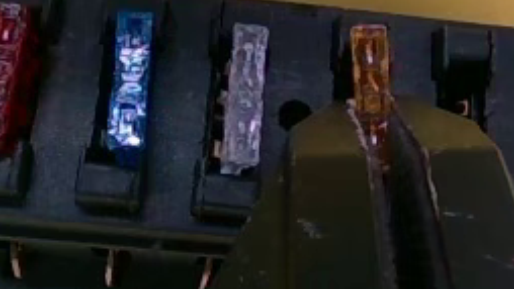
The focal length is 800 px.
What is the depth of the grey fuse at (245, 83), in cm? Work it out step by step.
Actual span: about 2.1 cm
Edge pixels: (239, 173), (249, 26)
Span in pixels = sqrt((249 - 239)^2 + (173 - 26)^2) = 147 px
Depth = focal length * actual span / span in pixels = 800 * 2.1 / 147 = 11.4 cm
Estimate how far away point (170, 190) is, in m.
0.110
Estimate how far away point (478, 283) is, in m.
0.063
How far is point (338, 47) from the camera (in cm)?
11.8
